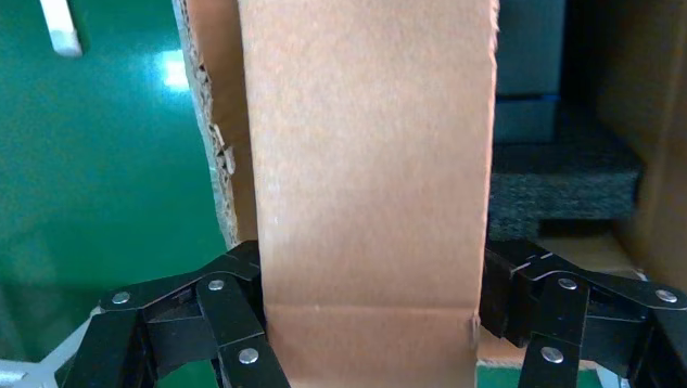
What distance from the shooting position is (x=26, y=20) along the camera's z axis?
1.012 metres

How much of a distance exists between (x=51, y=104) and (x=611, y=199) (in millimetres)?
1171

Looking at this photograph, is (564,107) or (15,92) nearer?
(564,107)

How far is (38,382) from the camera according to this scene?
1054 mm

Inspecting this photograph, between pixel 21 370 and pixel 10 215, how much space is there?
45.4 centimetres

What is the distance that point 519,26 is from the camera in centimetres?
44.0

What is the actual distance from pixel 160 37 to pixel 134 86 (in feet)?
0.439

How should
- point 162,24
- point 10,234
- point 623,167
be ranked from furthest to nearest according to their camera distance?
point 10,234 > point 162,24 > point 623,167

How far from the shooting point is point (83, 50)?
40.22 inches

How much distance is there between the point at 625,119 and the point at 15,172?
4.481ft

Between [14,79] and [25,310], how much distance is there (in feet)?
2.583

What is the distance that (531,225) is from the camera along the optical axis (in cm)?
40.9

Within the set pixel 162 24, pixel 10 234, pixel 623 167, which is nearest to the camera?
pixel 623 167

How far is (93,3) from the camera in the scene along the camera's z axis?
96.9 cm

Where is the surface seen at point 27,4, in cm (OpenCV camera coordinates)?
(-66.3, -39.8, 99.5)

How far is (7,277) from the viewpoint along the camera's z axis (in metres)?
1.425

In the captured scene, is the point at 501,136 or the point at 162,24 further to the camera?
the point at 162,24

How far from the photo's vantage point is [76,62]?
1.038 metres

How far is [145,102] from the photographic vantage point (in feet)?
3.458

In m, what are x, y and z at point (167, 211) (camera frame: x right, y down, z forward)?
(-0.442, 0.046, 1.189)

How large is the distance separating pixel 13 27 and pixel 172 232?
1.867ft

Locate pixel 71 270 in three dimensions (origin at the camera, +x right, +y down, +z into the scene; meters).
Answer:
(-0.788, 0.222, 1.356)
